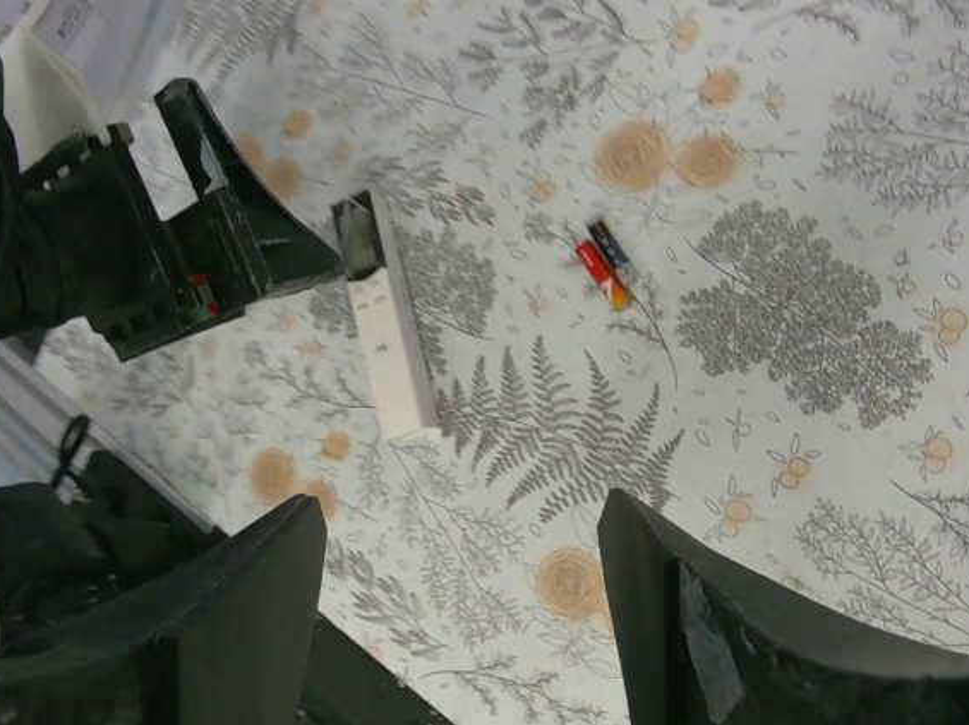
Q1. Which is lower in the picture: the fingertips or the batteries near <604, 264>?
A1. The fingertips.

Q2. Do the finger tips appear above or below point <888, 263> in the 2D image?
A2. Below.

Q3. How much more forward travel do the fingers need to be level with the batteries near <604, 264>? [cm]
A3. Approx. 24.2 centimetres.

